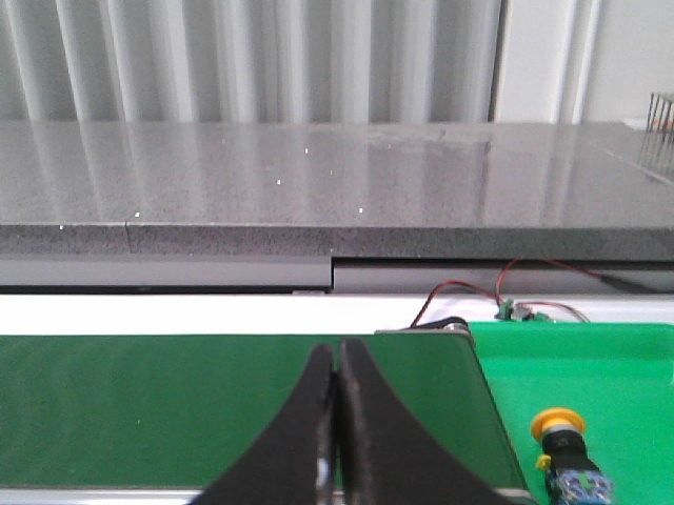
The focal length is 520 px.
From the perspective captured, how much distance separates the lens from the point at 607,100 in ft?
3.467

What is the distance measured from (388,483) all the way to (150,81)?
43.35 inches

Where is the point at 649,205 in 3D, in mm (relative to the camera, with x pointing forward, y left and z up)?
(622, -375, 41)

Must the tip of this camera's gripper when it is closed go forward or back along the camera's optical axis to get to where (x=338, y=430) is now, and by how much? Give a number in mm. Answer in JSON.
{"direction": "back", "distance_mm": 28}

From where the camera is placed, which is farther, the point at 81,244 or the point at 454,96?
the point at 454,96

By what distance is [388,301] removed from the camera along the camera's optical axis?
604 mm

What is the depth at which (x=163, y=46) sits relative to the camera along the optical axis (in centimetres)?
100.8

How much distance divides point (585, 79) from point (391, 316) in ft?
2.449

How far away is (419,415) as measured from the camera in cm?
33.8

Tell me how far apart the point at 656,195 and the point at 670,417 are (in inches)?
13.22

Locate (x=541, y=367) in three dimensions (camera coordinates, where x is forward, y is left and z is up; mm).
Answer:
(485, -193, -118)

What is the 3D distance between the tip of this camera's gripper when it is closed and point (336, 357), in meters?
0.039

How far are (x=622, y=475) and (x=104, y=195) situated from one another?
2.030ft

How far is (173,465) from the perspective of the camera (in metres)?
0.301

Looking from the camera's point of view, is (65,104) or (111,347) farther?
(65,104)

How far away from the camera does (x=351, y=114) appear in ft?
3.442

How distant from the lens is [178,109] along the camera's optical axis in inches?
41.40

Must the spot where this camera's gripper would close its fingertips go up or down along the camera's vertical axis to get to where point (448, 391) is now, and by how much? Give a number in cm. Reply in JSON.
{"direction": "down", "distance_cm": 7.2}

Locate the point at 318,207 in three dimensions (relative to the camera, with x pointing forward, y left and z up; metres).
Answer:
(0.621, 0.018, 0.039)

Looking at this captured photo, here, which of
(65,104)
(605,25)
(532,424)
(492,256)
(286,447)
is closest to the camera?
(286,447)

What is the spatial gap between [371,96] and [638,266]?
0.595 meters

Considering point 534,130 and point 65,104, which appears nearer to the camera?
point 534,130

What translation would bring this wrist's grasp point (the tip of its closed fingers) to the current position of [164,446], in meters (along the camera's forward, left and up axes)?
(0.197, 0.104, -0.092)

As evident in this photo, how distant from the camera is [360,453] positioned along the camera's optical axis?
0.072 m

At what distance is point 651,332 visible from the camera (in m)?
0.490

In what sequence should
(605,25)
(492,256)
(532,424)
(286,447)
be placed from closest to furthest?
(286,447), (532,424), (492,256), (605,25)

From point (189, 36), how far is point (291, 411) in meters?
1.032
